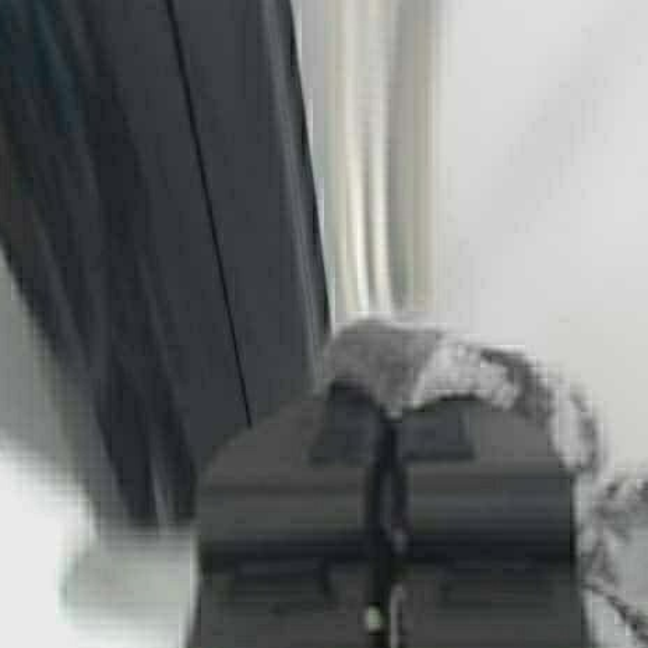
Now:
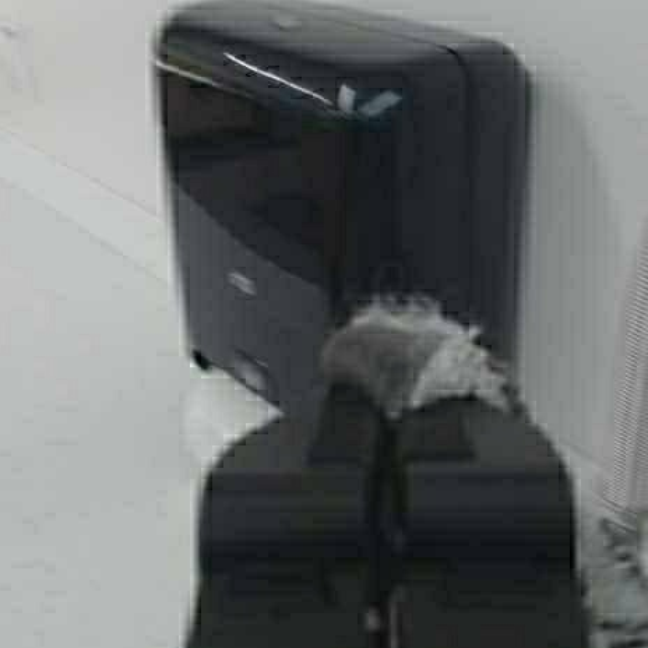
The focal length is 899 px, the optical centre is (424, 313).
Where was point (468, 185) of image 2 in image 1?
[182, 98]
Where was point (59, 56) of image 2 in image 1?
out of view
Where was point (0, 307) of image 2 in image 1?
out of view
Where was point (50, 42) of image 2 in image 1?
out of view
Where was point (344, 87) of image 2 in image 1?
out of view
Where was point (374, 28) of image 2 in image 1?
out of view
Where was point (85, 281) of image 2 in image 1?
out of view
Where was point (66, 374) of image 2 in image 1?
out of view
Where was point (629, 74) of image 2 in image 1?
out of view
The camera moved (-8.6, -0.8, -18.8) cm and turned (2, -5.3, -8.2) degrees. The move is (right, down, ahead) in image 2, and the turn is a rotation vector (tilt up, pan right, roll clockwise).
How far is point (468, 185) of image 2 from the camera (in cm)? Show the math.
Match in image 1: (182, 98)
Lens distortion: small
Corrected for the turn = (182, 98) rotated by (-2, 5.3, 8.2) degrees = (300, 109)
Disparity in x = 300 − 468 = -168 px
Pixels from centre = 300 − 424 = -124 px
Depth = (focal length × move right − pixels from centre × move ahead) / disparity = (899 × (-8.6) − (-124) × (-18.8)) / (-168) = (-7731.4 − 2331.2) / (-168) = -10062.6 / (-168) = 59.9 cm
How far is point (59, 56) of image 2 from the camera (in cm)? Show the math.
Match in image 1: out of view, so can't triangulate
Depth ≈ 119.9 cm
